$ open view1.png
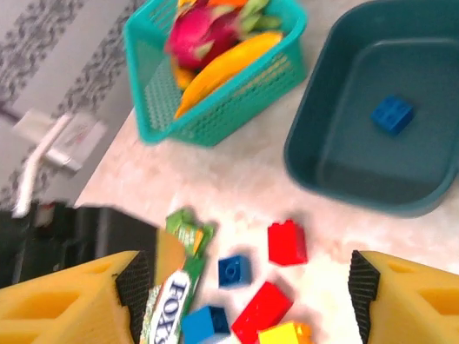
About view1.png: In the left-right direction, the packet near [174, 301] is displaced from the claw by 8.7 centimetres to the left.
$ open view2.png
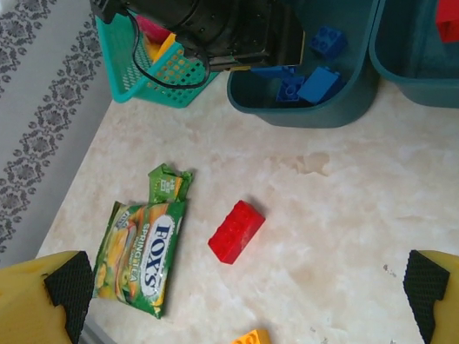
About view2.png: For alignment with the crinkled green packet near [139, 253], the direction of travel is left.
